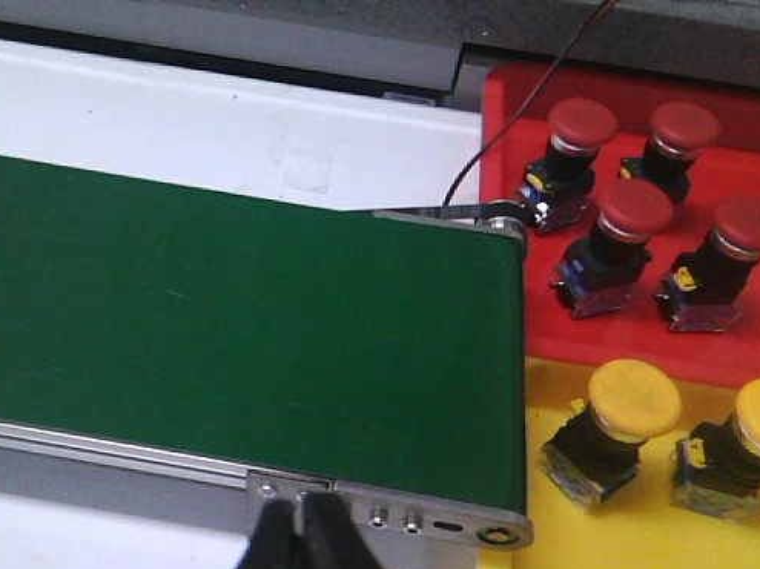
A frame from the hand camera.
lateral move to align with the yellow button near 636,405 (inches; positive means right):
5
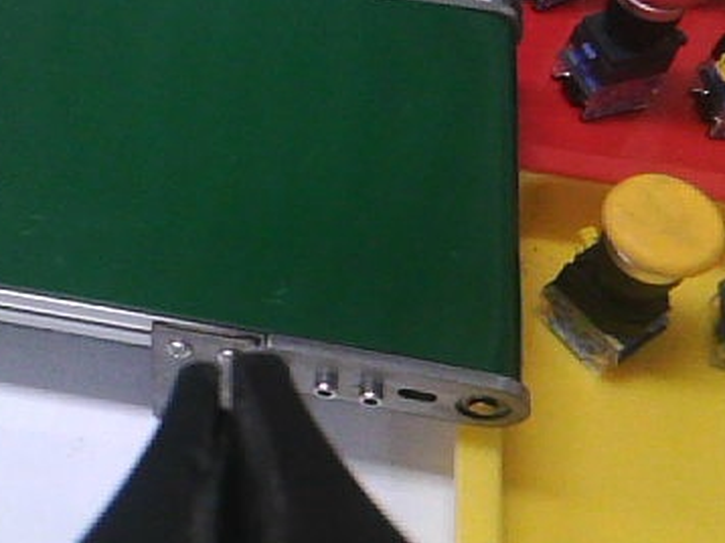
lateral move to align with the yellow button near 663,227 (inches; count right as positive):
5
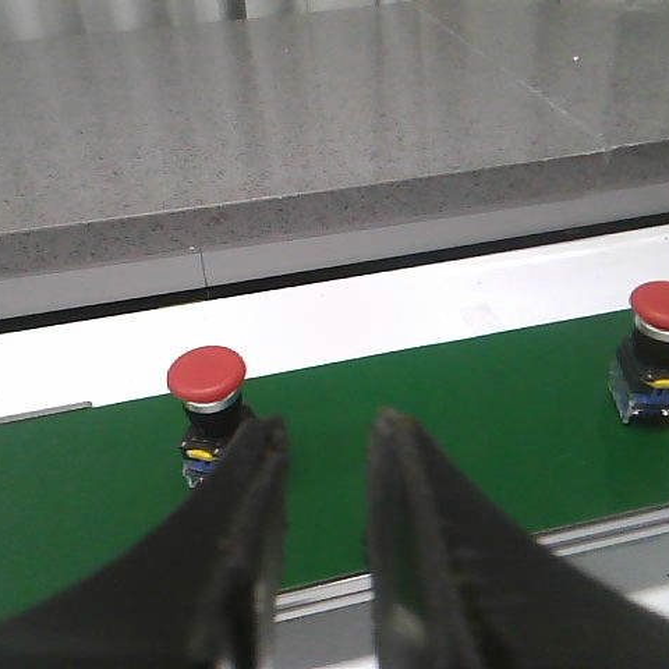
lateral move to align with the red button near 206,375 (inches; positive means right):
-2
